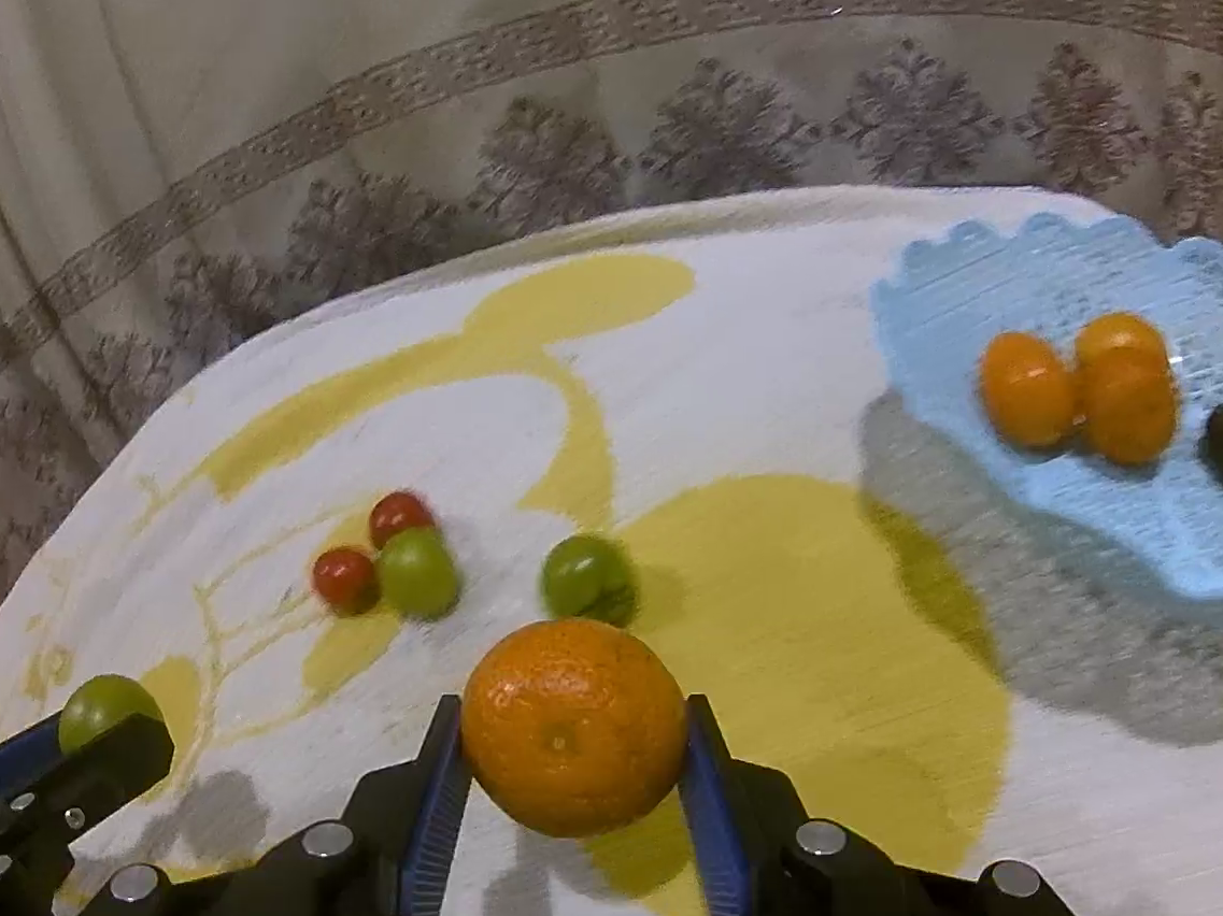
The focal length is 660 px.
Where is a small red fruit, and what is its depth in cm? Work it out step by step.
Pixel: (345, 575)
Edges: (338, 547), (350, 615)
Size in the image = √((350 − 338)² + (615 − 547)²) = 69 px
Physical size ≈ 2.6 cm
Distance = focal length × physical size / size in the image = 660 × 2.6 / 69 = 24.9 cm
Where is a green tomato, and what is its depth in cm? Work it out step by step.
Pixel: (416, 570)
Edges: (399, 533), (434, 619)
Size in the image = √((434 − 399)² + (619 − 533)²) = 93 px
Physical size ≈ 3.2 cm
Distance = focal length × physical size / size in the image = 660 × 3.2 / 93 = 22.7 cm
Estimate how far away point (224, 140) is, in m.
0.462
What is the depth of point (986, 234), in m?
0.204
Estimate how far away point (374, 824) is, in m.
0.083
